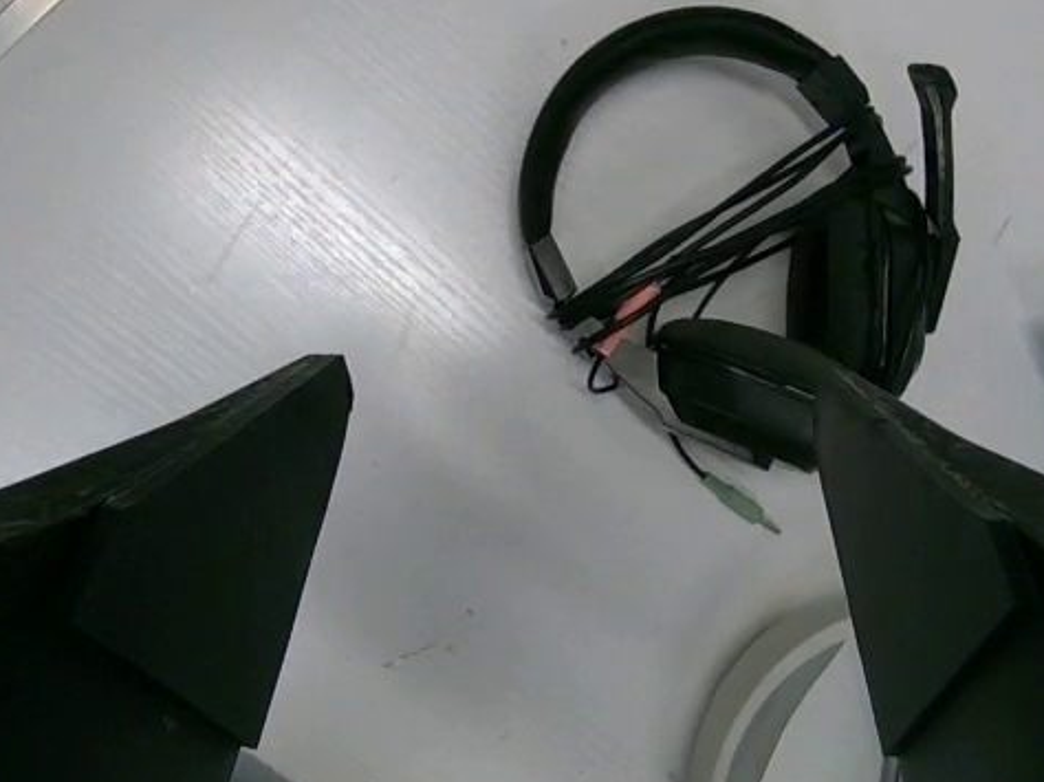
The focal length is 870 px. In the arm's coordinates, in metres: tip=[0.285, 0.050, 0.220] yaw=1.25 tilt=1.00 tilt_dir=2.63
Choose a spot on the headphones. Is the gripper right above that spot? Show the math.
Headphones: pixel (871, 250)
Going straight down, the gripper lands at: (451, 369)
Gap right in the picture ≈ 0.150 m
Gap up in the picture ≈ 0.047 m
Picture right, in the arm's axes = (cos(yaw), sin(yaw)) = (cos(1.25), sin(1.25)) = (0.315, 0.949)
Picture up, in the arm's axes = (-sin(yaw), cos(yaw)) = (-0.949, 0.315)
Move = gap right × picture right + gap up × picture up = 0.150 × (0.315, 0.949) + 0.047 × (-0.949, 0.315) = (0.003, 0.157) m
Goal = tip + move = (0.285, 0.050) + (0.003, 0.157) = (0.288, 0.207) m
Distance to move = √(0.003² + 0.157²) = 0.157 m
Lined up (within 0.02 m)? 0.157 ≥ 0.02, so no
